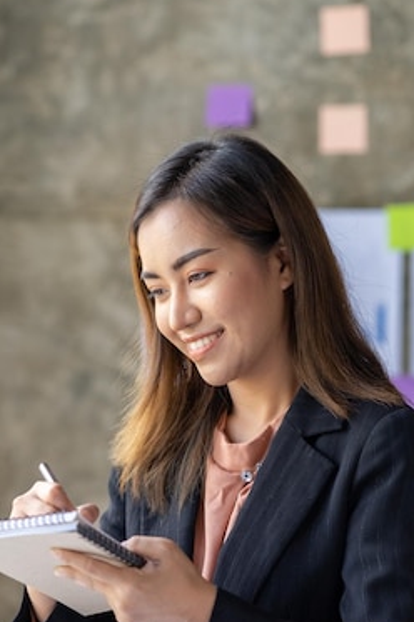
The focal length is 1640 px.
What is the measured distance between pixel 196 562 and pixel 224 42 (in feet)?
6.93

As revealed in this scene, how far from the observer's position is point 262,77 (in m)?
4.05

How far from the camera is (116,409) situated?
411cm

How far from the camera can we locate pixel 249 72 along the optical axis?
13.3ft

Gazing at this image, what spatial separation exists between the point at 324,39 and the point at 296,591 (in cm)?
218

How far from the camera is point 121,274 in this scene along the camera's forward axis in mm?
4102

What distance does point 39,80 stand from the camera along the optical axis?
4165 mm

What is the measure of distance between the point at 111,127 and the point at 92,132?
49mm

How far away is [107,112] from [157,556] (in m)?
2.46

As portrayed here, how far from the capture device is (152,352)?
2380mm

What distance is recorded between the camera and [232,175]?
2.23 metres

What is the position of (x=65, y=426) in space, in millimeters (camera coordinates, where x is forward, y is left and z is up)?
(4126, 355, -290)

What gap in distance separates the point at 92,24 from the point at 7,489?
3.92 feet

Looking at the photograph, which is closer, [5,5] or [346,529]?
[346,529]

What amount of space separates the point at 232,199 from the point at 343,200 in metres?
1.82

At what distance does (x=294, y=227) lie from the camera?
2210 millimetres

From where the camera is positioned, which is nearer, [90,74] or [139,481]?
[139,481]

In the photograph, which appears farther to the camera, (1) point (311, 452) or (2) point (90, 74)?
(2) point (90, 74)

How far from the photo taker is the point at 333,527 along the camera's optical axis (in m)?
2.09

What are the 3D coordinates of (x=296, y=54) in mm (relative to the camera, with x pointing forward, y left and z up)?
(4033, -219, 630)

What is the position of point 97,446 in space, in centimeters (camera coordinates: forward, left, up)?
(411, 27, -34)
